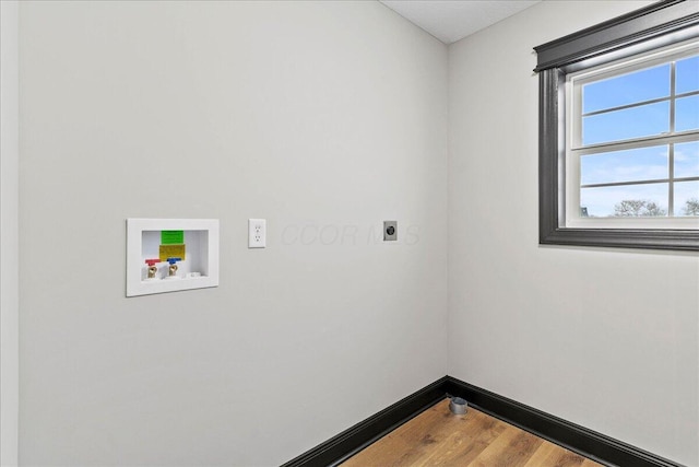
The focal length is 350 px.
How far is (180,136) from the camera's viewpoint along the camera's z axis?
126 cm

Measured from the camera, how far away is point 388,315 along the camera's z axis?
2.06 metres

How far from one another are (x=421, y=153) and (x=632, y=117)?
1090 millimetres

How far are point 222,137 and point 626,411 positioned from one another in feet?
7.41

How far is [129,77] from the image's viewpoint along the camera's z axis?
3.78ft

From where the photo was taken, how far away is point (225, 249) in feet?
4.54

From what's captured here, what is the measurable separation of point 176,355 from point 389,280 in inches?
46.6

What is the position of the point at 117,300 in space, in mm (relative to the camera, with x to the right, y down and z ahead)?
(-757, 217, 1145)

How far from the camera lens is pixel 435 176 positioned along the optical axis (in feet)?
7.75

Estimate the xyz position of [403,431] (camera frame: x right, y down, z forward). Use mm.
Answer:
(313, 1146, 2035)

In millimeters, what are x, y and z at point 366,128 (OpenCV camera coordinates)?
(92, -572, 1915)

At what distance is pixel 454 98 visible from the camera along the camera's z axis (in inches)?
94.7

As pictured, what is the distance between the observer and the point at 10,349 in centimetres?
90

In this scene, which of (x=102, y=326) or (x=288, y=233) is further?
(x=288, y=233)

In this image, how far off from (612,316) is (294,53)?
200 centimetres

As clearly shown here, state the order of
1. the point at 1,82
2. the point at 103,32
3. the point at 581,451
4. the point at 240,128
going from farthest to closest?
the point at 581,451, the point at 240,128, the point at 103,32, the point at 1,82

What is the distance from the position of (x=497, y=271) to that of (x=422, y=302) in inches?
19.9

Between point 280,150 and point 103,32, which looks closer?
point 103,32

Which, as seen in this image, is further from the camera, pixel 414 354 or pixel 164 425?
pixel 414 354

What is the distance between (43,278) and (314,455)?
1.34 meters

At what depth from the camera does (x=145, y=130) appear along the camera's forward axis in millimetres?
1188

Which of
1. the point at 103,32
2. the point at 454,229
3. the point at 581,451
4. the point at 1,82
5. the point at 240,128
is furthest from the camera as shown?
the point at 454,229

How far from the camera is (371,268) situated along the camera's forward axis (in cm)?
196
